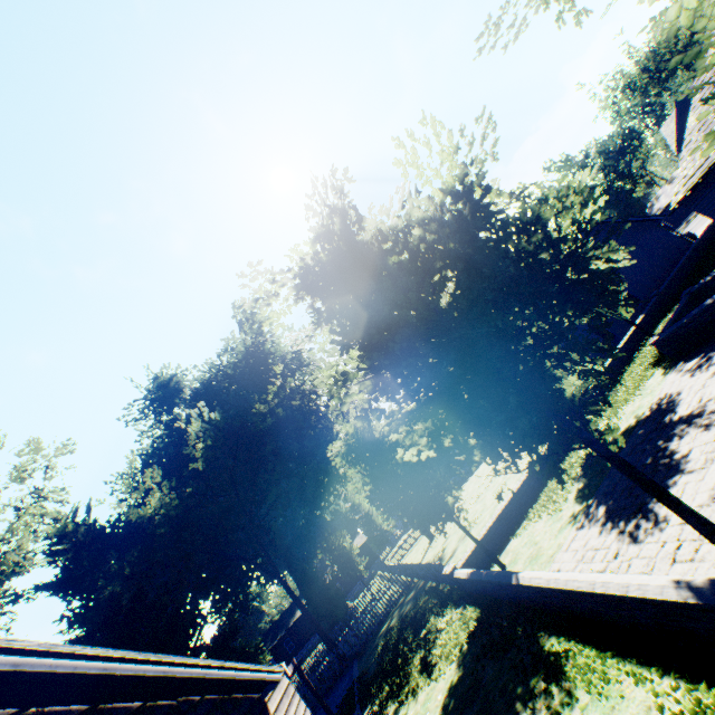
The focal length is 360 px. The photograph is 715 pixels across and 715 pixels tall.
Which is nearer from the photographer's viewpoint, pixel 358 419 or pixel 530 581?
pixel 358 419

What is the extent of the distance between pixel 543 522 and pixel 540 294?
10.4 meters

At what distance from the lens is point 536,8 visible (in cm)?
301

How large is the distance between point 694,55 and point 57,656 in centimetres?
728

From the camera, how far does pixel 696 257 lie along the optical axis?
22891 millimetres

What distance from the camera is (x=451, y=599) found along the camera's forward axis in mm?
14438

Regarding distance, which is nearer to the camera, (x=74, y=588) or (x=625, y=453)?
(x=625, y=453)

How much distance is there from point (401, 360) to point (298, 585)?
42.3 m

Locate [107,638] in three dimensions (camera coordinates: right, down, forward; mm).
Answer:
(-18967, 21343, 27156)

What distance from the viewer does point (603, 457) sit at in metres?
5.21

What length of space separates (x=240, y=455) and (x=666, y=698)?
26.4 metres

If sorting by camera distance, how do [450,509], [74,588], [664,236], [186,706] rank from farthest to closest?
1. [74,588]
2. [664,236]
3. [450,509]
4. [186,706]

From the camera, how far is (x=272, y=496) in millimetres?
26578

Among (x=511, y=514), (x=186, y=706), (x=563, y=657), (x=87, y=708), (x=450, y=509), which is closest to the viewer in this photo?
(x=87, y=708)

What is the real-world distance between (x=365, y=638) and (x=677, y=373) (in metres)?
22.5

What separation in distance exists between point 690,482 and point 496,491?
57.5 feet

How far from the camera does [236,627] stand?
28.3 m

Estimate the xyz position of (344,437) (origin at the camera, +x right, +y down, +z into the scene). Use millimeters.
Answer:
(-526, 3271, 14641)

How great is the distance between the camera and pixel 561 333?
5.01 meters

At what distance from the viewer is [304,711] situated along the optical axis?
945 centimetres

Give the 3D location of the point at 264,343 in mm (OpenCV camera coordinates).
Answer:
(-11147, -1669, 42719)

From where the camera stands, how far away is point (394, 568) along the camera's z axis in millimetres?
31156

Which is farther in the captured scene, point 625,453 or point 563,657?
point 625,453
